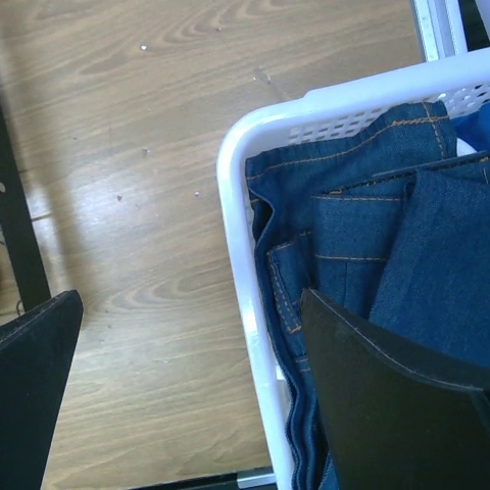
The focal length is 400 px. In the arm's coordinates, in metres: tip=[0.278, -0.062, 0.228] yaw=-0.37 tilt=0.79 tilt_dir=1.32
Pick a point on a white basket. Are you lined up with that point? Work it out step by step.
White basket: pixel (466, 81)
Spot straight below the gripper: (226, 246)
Offset right in the picture ≈ 0.149 m
Offset up in the picture ≈ 0.107 m
Picture right, in the arm's axes = (cos(yaw), sin(yaw)) = (cos(-0.37), sin(-0.37)) = (0.932, -0.362)
Picture up, in the arm's axes = (-sin(yaw), cos(yaw)) = (0.362, 0.932)
Move = offset right × picture right + offset up × picture up = 0.149 × (0.932, -0.362) + 0.107 × (0.362, 0.932) = (0.178, 0.046) m
Goal = tip + move = (0.278, -0.062) + (0.178, 0.046) = (0.456, -0.016) m
Distance to move = √(0.178² + 0.046²) = 0.184 m
Lined up (within 0.02 m)? 0.184 ≥ 0.02, so no
